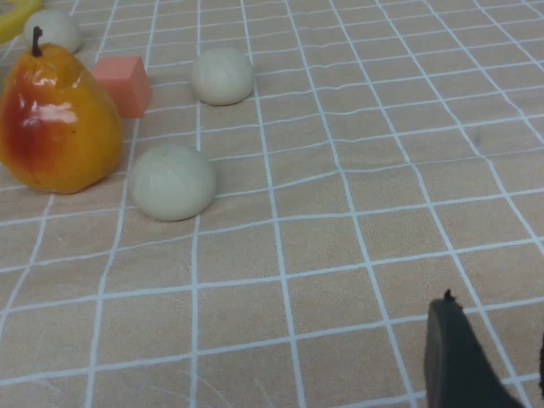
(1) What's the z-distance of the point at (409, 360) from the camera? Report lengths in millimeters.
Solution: Estimated at 241 millimetres.
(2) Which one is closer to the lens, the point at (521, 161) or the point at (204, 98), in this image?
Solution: It's the point at (521, 161).
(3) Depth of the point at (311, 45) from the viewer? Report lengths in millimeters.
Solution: It's about 495 millimetres away.
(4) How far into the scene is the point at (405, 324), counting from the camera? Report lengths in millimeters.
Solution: 256 millimetres, roughly.
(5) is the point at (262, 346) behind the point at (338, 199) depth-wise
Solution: No.
